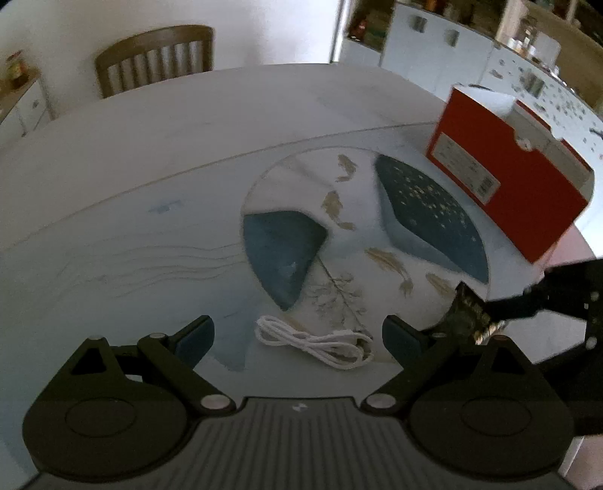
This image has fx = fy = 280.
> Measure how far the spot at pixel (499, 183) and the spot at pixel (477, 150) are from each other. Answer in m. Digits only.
0.047
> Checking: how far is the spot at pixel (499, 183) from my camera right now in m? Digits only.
0.262
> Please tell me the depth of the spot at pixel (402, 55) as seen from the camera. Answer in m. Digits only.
1.955
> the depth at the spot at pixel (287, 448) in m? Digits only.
0.045
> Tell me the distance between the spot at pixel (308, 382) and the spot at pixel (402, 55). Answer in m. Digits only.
2.717
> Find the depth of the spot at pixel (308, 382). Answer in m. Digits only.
0.166
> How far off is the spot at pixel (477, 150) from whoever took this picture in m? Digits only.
0.272
